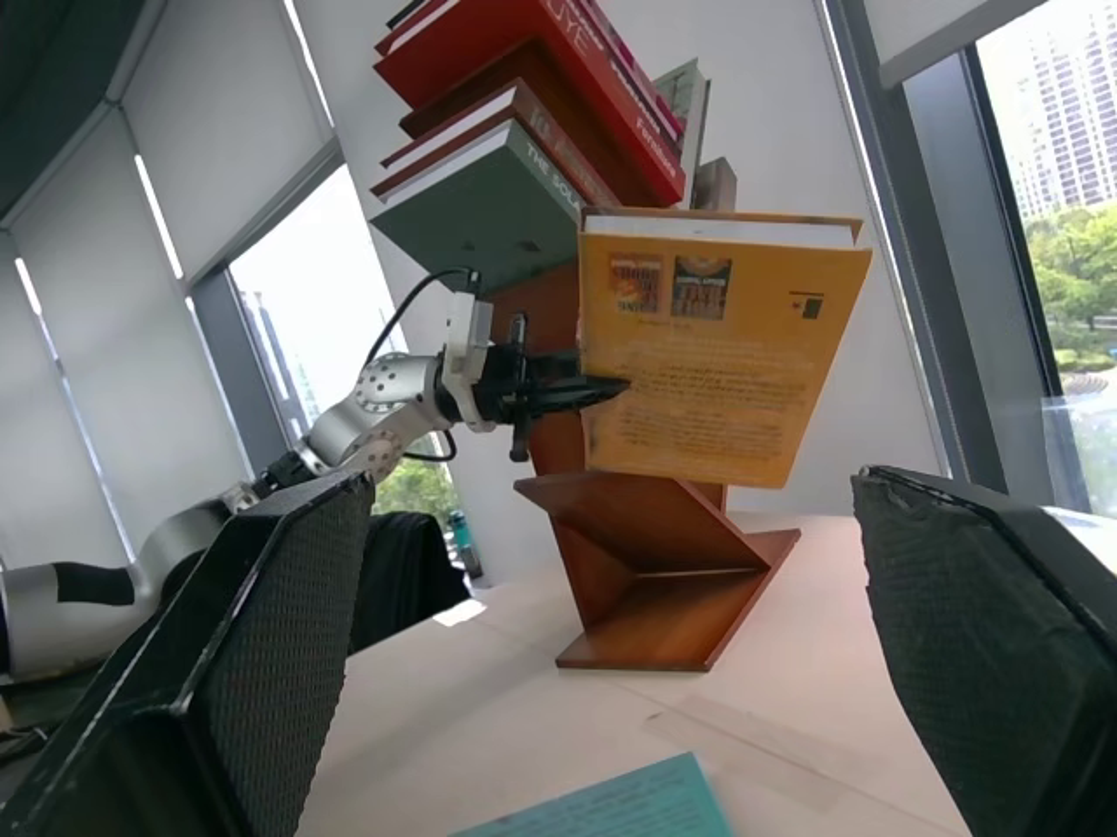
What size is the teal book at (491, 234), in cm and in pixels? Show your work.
True size ≈ 11.7 cm
Opposite edges: (443, 157), (520, 279)
Size in pixels = √((520 − 443)² + (279 − 157)²) = 144 px
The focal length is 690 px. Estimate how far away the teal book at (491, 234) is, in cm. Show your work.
Distance = focal length × true size ÷ size in pixels = 690 × 11.7 ÷ 144 = 56.1 cm
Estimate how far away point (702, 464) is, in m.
0.48
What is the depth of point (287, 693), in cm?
7.1
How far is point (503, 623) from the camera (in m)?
0.79
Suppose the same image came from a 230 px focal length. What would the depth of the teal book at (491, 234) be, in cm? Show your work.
Distance = focal length × true size ÷ size in pixels = 230 × 11.7 ÷ 144 = 18.7 cm
